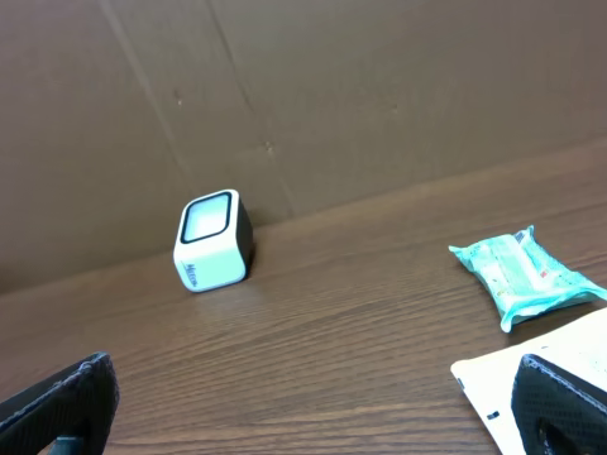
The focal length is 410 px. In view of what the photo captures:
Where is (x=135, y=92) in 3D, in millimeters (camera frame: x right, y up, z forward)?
(-250, 201, 615)

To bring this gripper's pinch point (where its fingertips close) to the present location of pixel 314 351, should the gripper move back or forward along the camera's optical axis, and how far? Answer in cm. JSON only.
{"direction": "forward", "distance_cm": 27.8}

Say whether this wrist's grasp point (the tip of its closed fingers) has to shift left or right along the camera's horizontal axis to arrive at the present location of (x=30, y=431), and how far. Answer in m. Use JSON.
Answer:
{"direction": "left", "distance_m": 0.047}

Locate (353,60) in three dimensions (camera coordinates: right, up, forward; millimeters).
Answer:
(67, 225, 547)

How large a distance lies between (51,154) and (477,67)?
0.675 metres

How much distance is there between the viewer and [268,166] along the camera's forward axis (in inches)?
25.13

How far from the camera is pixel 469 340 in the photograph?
321mm

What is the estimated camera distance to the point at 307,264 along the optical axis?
51.5cm

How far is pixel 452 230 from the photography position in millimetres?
467

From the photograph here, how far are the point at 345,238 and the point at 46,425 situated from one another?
18.87 inches

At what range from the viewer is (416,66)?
0.537 meters

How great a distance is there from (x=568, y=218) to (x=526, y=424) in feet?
1.304

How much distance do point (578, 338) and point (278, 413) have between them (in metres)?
0.221

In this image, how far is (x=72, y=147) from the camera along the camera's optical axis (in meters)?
0.676

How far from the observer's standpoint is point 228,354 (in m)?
0.414

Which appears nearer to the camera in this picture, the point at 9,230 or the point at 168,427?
the point at 168,427

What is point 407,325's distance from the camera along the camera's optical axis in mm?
361

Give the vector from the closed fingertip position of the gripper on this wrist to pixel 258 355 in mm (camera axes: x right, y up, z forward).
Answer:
(-45, -89, 300)

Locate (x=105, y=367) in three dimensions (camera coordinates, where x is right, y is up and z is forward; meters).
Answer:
(-0.044, -0.031, 0.093)

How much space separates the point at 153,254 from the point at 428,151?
496 millimetres

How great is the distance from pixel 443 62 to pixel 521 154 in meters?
0.173

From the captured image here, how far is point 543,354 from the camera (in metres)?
0.258

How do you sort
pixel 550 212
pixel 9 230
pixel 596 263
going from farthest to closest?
pixel 9 230, pixel 550 212, pixel 596 263

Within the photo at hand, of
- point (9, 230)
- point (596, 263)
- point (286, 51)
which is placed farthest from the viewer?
point (9, 230)

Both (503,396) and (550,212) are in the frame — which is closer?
(503,396)

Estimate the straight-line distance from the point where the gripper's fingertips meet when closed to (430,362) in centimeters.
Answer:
25.2

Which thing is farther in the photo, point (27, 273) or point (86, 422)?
point (27, 273)
